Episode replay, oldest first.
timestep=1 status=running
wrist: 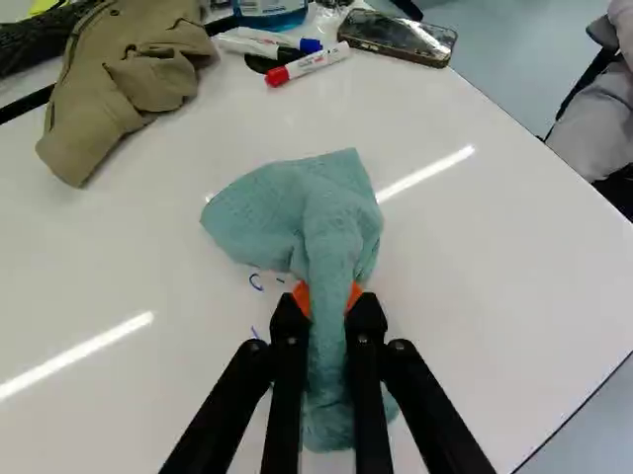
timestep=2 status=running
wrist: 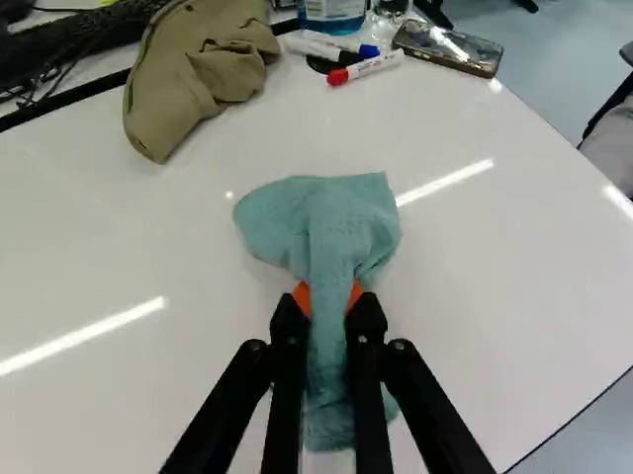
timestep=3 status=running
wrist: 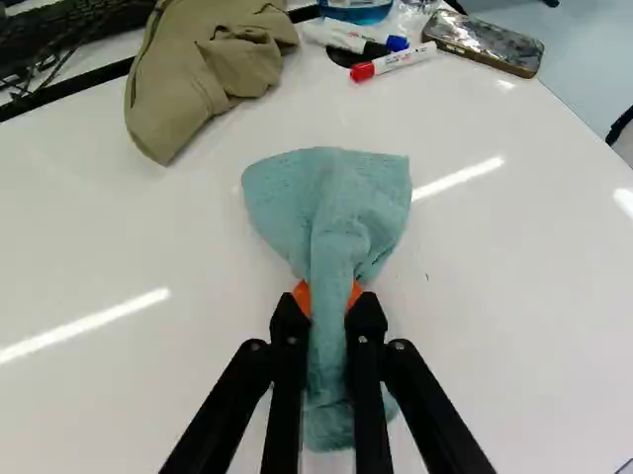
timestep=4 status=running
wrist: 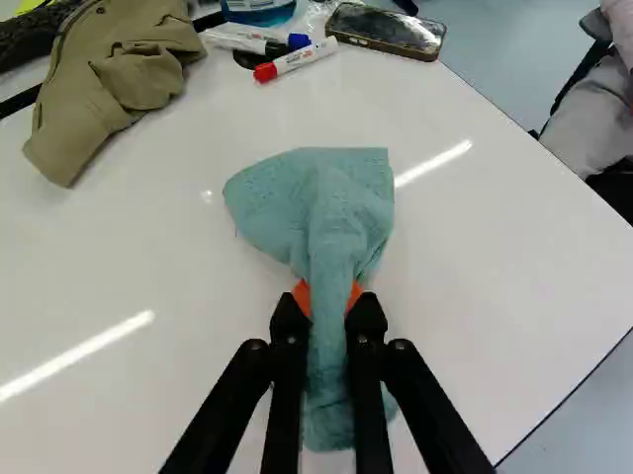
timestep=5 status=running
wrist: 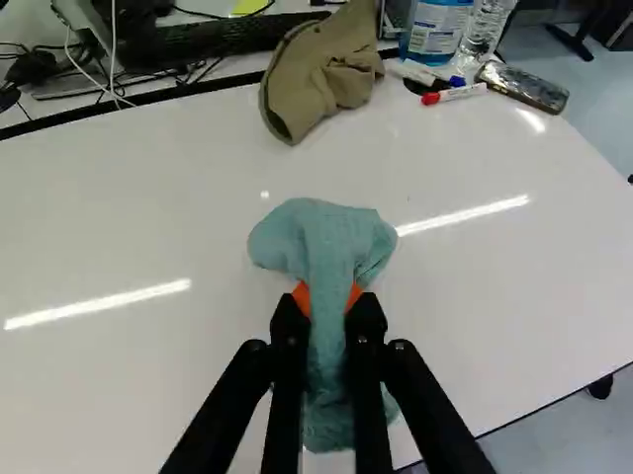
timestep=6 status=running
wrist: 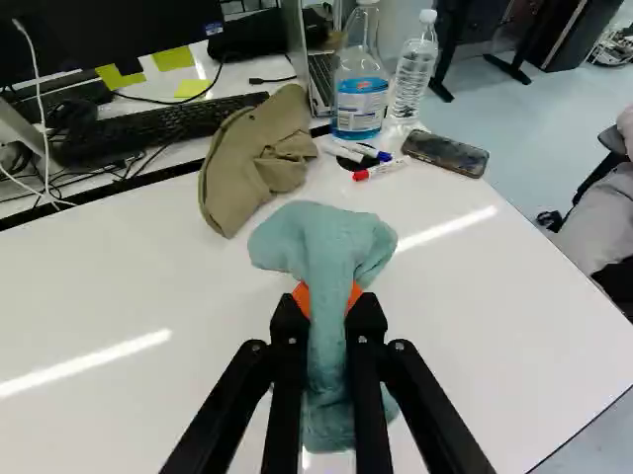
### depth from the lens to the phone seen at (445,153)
About 46.9 centimetres

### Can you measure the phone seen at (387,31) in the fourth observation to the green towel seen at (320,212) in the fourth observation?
About 34.1 centimetres

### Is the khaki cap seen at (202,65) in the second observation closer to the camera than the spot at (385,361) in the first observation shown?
Nope

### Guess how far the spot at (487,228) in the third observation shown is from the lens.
About 22.9 centimetres

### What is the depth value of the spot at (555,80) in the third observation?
About 144.5 centimetres

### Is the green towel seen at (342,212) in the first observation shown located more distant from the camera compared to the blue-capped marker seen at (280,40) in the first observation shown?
Nope

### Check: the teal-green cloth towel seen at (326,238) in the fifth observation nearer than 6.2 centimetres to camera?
Nope

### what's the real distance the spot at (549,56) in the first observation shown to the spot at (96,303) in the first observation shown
About 260.4 centimetres

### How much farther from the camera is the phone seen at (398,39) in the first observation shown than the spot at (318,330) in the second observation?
20.4 centimetres

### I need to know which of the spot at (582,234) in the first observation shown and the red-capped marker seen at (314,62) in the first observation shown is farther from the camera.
The red-capped marker seen at (314,62) in the first observation shown

